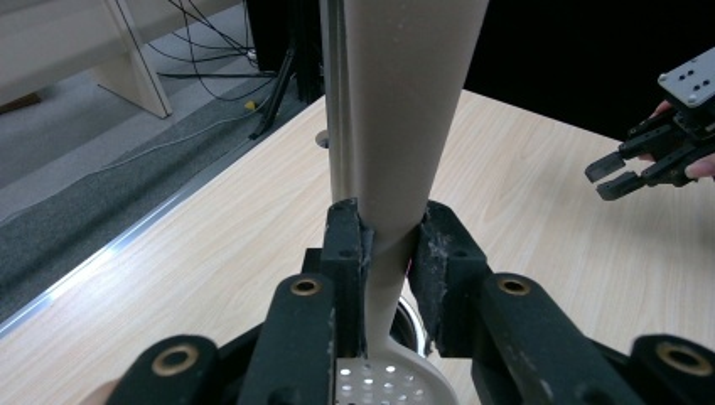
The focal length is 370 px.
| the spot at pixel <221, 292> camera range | 15.6 inches |
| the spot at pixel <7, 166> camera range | 54.5 inches |
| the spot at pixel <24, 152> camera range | 56.6 inches |
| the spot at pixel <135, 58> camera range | 55.5 inches |
